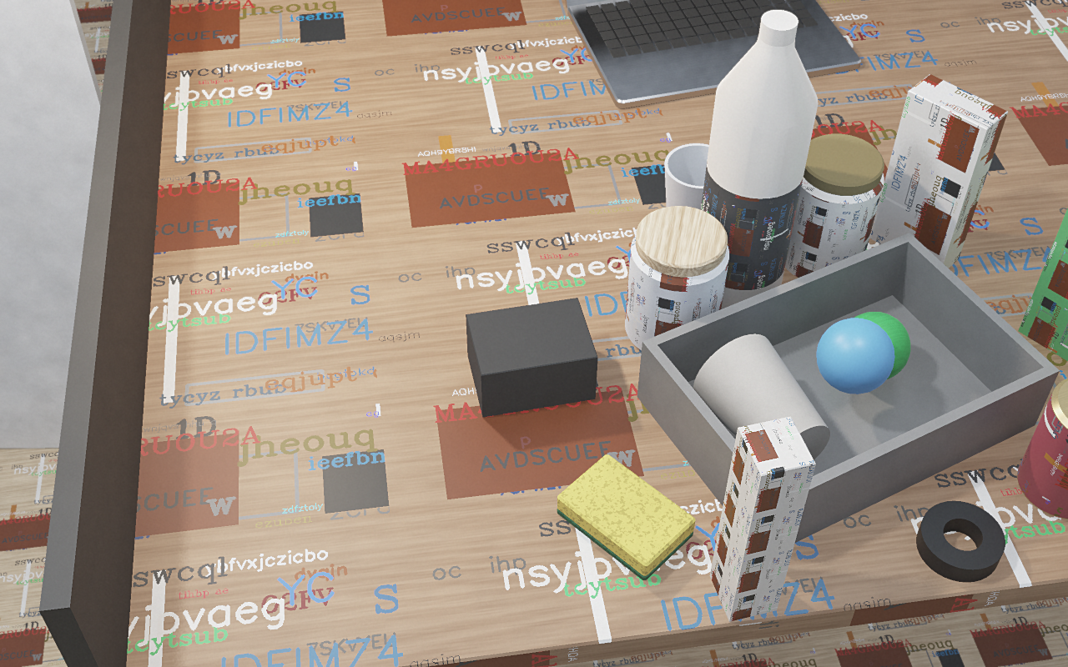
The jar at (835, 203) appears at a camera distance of 1.22 metres.
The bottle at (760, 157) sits 1.13 metres from the camera.
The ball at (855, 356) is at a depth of 1.11 metres.
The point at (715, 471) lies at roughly 1.11 metres from the camera.
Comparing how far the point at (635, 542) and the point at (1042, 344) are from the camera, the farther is the point at (1042, 344).
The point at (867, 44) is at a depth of 1.59 metres.
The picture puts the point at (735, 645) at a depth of 1.88 metres.
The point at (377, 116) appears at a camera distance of 1.49 metres.
